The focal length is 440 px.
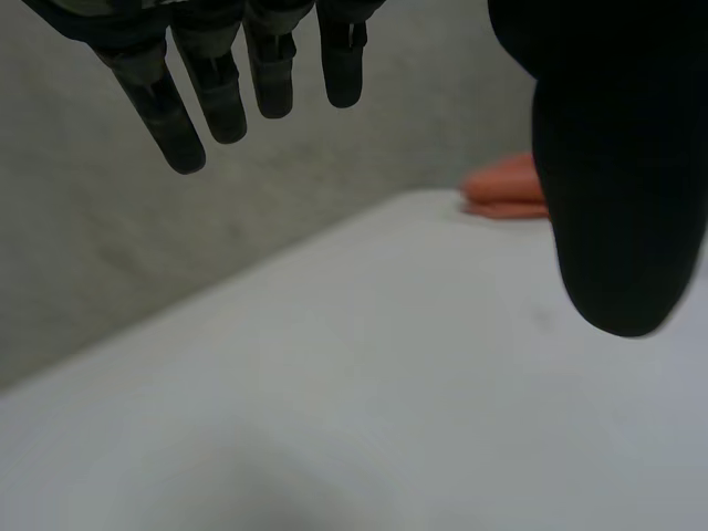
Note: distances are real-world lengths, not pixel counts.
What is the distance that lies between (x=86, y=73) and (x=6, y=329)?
343mm

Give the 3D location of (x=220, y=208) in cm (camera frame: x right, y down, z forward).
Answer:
(-21.9, -9.9, 70.7)

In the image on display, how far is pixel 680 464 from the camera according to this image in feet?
0.767

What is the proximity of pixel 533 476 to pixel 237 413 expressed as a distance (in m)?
0.243

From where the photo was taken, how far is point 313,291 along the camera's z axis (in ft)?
1.947

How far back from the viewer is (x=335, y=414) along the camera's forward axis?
0.345m

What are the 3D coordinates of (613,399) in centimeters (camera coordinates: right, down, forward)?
(17.2, 8.7, 28.7)

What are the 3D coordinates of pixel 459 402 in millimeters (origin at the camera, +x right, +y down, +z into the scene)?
(78, 99, 322)

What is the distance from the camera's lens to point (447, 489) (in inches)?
10.06

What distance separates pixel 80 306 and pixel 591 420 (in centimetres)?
61.5

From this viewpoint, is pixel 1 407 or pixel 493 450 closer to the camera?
pixel 493 450

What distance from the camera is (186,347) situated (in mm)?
531

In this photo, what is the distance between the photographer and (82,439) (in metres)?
0.401

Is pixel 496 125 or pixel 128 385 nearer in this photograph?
pixel 128 385

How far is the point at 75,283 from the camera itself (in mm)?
582

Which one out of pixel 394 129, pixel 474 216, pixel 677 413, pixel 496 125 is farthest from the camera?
pixel 496 125

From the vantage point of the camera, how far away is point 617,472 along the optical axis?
237 mm

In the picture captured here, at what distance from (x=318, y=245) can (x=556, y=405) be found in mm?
558

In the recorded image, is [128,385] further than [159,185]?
No

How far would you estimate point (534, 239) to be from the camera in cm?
56.5

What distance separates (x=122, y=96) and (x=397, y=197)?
0.575 metres

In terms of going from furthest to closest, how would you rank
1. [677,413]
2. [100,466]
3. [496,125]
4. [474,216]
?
[496,125]
[474,216]
[100,466]
[677,413]

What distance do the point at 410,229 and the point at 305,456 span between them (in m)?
0.494
